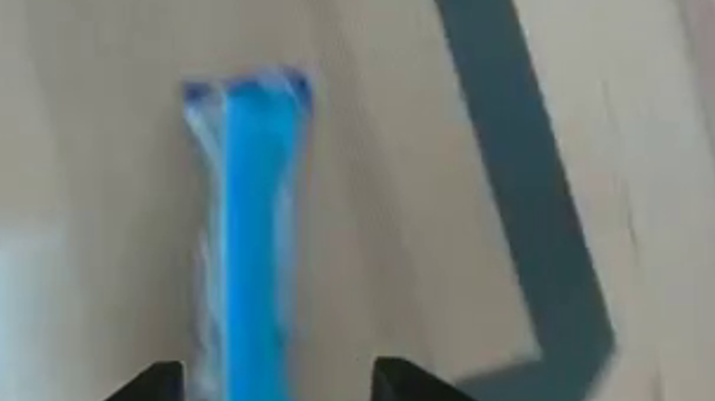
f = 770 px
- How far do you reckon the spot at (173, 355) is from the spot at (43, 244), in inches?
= 2.2
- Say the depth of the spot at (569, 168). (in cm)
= 27.7
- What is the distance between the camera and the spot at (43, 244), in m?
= 0.236
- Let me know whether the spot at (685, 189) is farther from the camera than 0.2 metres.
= Yes.
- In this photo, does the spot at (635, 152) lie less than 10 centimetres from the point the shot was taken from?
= No.
